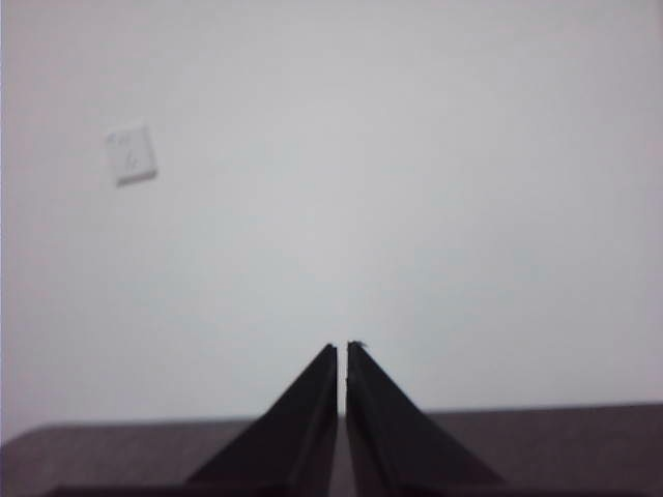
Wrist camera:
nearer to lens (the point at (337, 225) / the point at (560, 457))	The point at (560, 457)
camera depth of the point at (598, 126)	66.7 cm
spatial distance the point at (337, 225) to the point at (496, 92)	31.3 cm
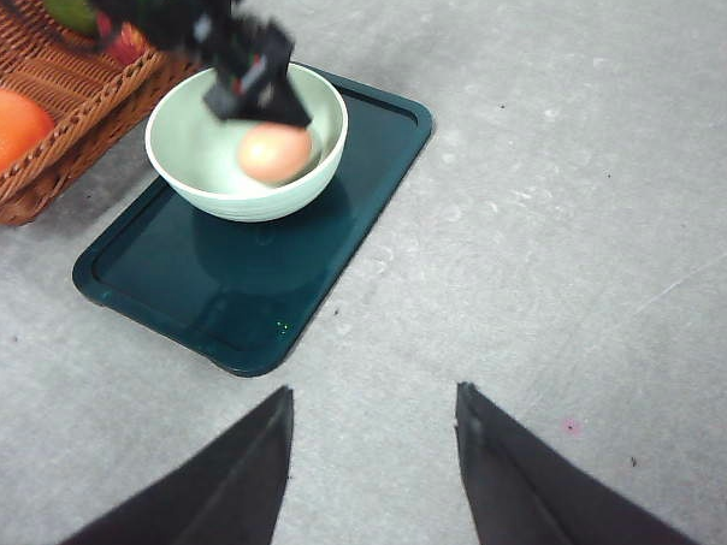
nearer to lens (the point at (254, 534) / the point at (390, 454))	The point at (254, 534)
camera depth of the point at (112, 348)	34.8 cm
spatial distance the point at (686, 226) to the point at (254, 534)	39.8 cm
